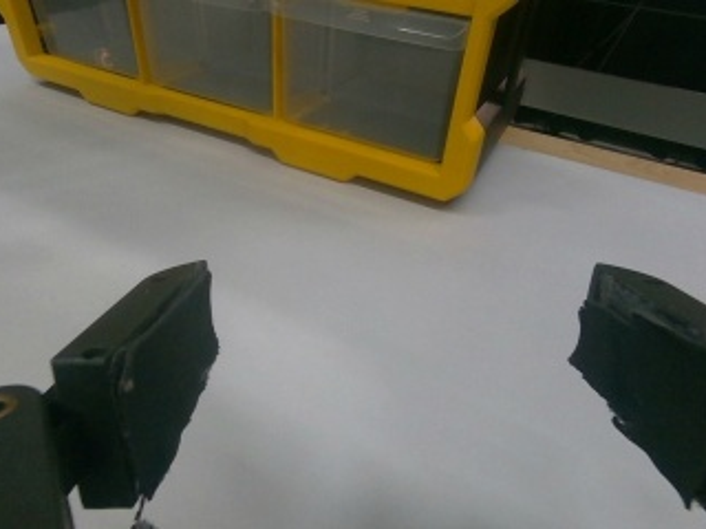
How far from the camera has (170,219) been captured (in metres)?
0.27

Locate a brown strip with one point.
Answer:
(643, 166)

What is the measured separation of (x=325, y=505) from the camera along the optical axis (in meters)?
0.15

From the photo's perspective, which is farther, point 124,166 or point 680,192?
point 680,192

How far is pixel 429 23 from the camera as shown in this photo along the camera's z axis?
0.24 metres

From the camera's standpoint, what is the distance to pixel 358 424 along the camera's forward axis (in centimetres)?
17.5

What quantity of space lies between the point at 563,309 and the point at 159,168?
0.837 feet

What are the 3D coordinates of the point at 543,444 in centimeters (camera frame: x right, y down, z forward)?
(6.9, 6.5, 17.4)

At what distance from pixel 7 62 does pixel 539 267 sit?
507 mm

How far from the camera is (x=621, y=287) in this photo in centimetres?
8.3

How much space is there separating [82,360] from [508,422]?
0.16 meters

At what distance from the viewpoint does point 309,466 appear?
6.31 inches

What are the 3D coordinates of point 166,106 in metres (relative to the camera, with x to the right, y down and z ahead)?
(-0.139, -0.117, 0.354)

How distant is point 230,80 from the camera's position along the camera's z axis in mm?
327

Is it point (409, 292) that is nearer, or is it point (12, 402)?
point (12, 402)

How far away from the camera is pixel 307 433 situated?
0.17m

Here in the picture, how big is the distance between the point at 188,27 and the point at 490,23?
0.664 feet

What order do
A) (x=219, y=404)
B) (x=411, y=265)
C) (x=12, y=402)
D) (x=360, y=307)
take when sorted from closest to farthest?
(x=12, y=402), (x=219, y=404), (x=360, y=307), (x=411, y=265)

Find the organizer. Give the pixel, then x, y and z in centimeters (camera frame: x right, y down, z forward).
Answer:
(367, 155), at (0.9, -6.7, 29.5)
